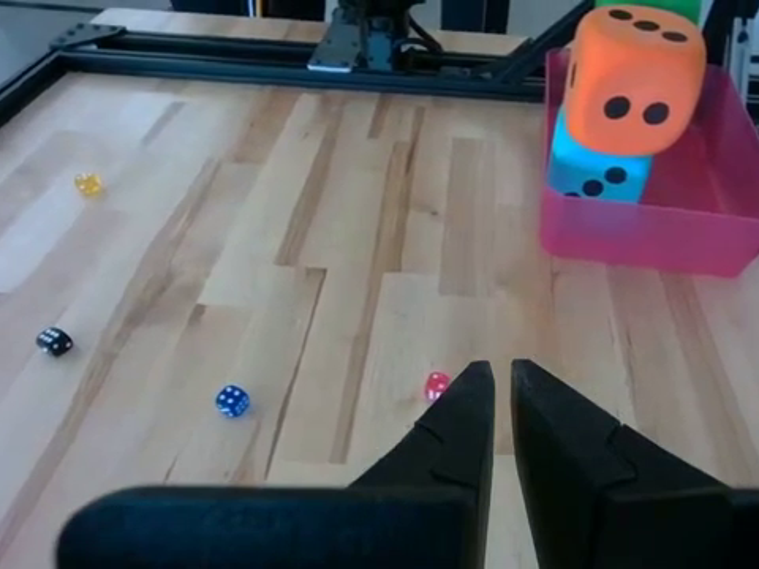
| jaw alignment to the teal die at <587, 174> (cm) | right by 9.1, then up by 0.3 |
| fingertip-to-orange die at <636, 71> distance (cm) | 29.0 |
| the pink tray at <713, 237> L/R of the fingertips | right |
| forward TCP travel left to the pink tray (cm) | 27.1 |
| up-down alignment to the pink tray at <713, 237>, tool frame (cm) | down by 3.7 |
